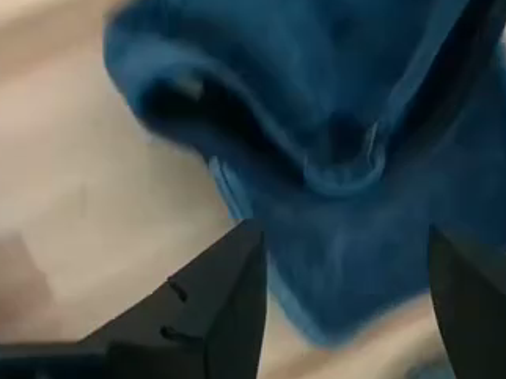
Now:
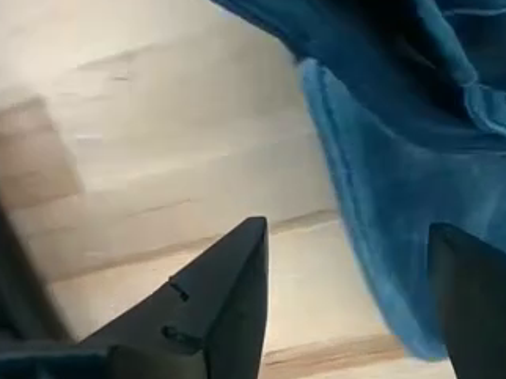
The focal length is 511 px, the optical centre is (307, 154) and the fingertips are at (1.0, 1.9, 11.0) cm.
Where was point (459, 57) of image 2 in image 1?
[295, 151]
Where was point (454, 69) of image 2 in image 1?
[294, 159]
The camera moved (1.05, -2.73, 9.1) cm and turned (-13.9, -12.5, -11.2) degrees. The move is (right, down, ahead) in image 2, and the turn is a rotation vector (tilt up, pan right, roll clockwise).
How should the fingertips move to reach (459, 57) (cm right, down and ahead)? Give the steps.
Same point in image 1: (295, 151)
Lens distortion: small
With the camera's turn undone = (295, 151) rotated by (13.9, 12.5, 11.2) degrees = (423, 32)
Parallax in x = 423 − 459 = -36 px
Pixels from centre = 423 − 307 = 116 px
Depth = (focal length × move right − pixels from centre × move ahead) ÷ parallax = (511 × 1.05 − 116 × 9.1) ÷ (-36) = (536.55 − 1055.6) ÷ (-36) = -519.05 ÷ (-36) = 14.4 cm
Right of the camera = (x − centre x) × depth ÷ focal length = (459 − 307) × 14.4 ÷ 511 = 4.3 cm
Down from the camera = (y − centre y) × depth ÷ focal length = (57 − 154) × 14.4 ÷ 511 = -2.7 cm
Offset = (right, down, depth) − fingertips = (4.3, -2.7, 14.4) − (1.0, 1.9, 11.0) = (3.3, -4.6, 3.4) cm
Between the fingers? no
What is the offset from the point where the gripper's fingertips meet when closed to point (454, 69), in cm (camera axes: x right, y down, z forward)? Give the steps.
Same point in image 1: (294, 159)
Lens distortion: small
With the camera's turn undone = (294, 159) rotated by (13.9, 12.5, 11.2) degrees = (420, 41)
Parallax in x = 420 − 454 = -34 px
Pixels from centre = 420 − 307 = 113 px
Depth = (focal length × move right − pixels from centre × move ahead) ÷ parallax = (511 × 1.05 − 113 × 9.1) ÷ (-34) = (536.55 − 1028.3) ÷ (-34) = -491.75 ÷ (-34) = 14.5 cm
Right of the camera = (x − centre x) × depth ÷ focal length = (454 − 307) × 14.5 ÷ 511 = 4.2 cm
Down from the camera = (y − centre y) × depth ÷ focal length = (69 − 154) × 14.5 ÷ 511 = -2.4 cm
Offset = (right, down, depth) − fingertips = (4.2, -2.4, 14.5) − (1.0, 1.9, 11.0) = (3.2, -4.3, 3.5) cm
Between the fingers? no
